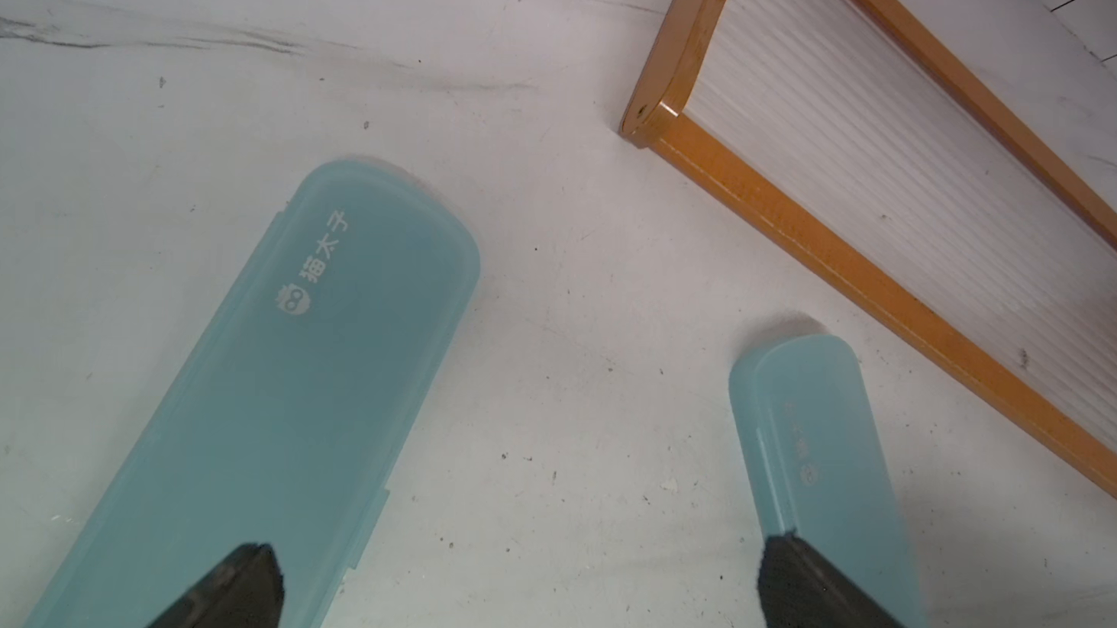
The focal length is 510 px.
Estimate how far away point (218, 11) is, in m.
0.20
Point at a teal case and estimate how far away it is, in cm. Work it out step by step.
Location: (268, 447)
Edges: (146, 427), (360, 555)
Span in pixels = sqrt((360 - 146)^2 + (555 - 427)^2) = 249 px
Actual span ≈ 7.7 cm
Distance = focal length * actual span / span in pixels = 510 * 7.7 / 249 = 15.8 cm
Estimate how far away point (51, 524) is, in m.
0.15
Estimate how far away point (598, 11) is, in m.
0.26
